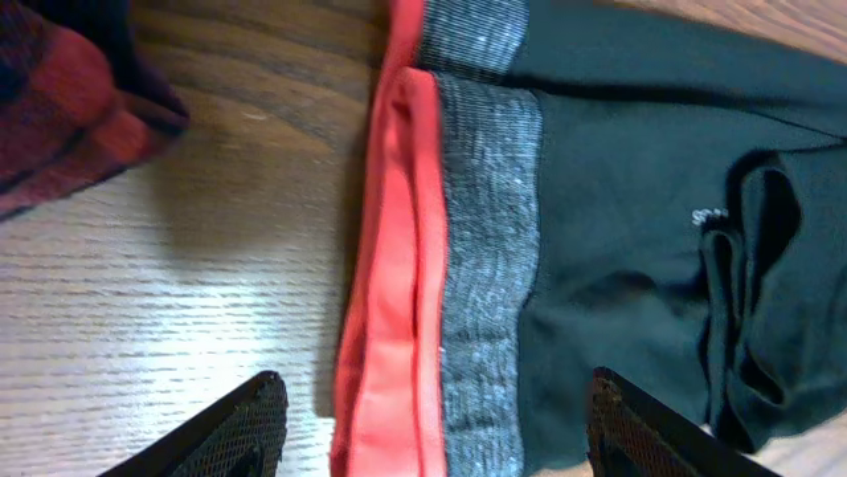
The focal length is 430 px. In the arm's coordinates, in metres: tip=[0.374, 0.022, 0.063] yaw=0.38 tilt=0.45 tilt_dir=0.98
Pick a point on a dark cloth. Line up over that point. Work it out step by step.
Dark cloth: at (93, 111)
Going straight down, the gripper lands at: (360, 302)
Offset right in the picture: about -0.059 m
Offset up in the picture: about 0.059 m
Picture right, in the arm's axes = (cos(yaw), sin(yaw)) = (cos(0.38), sin(0.38)) = (0.929, 0.371)
Picture up, in the arm's axes = (-sin(yaw), cos(yaw)) = (-0.371, 0.929)
Move = offset right * picture right + offset up * picture up = -0.059 * (0.929, 0.371) + 0.059 * (-0.371, 0.929) = (-0.077, 0.033) m
New position = tip + move = (0.374, 0.022) + (-0.077, 0.033) = (0.297, 0.055) m
Distance to move = sqrt((-0.077)^2 + 0.033^2) = 0.084 m
Lined up before moving (within 0.02 m)? 0.084 >= 0.02, so no
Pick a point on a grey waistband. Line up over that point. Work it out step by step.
Grey waistband: at (474, 28)
Going straight down, the gripper lands at: (360, 302)
Offset right in the picture: about 0.045 m
Offset up in the picture: about 0.095 m
Picture right, in the arm's axes = (cos(yaw), sin(yaw)) = (cos(0.38), sin(0.38)) = (0.929, 0.371)
Picture up, in the arm's axes = (-sin(yaw), cos(yaw)) = (-0.371, 0.929)
Move = offset right * picture right + offset up * picture up = 0.045 * (0.929, 0.371) + 0.095 * (-0.371, 0.929) = (0.007, 0.105) m
New position = tip + move = (0.374, 0.022) + (0.007, 0.105) = (0.381, 0.127) m
Distance to move = sqrt(0.007^2 + 0.105^2) = 0.105 m
Lined up before moving (within 0.02 m)? 0.105 >= 0.02, so no
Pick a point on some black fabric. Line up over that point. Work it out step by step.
Black fabric: at (690, 298)
Going straight down, the gripper lands at: (360, 302)
Offset right in the picture: about 0.179 m
Offset up in the picture: about -0.024 m
Picture right, in the arm's axes = (cos(yaw), sin(yaw)) = (cos(0.38), sin(0.38)) = (0.929, 0.371)
Picture up, in the arm's axes = (-sin(yaw), cos(yaw)) = (-0.371, 0.929)
Move = offset right * picture right + offset up * picture up = 0.179 * (0.929, 0.371) + (-0.024) * (-0.371, 0.929) = (0.175, 0.044) m
New position = tip + move = (0.374, 0.022) + (0.175, 0.044) = (0.549, 0.066) m
Distance to move = sqrt(0.175^2 + 0.044^2) = 0.180 m
Lined up before moving (within 0.02 m)? 0.180 >= 0.02, so no
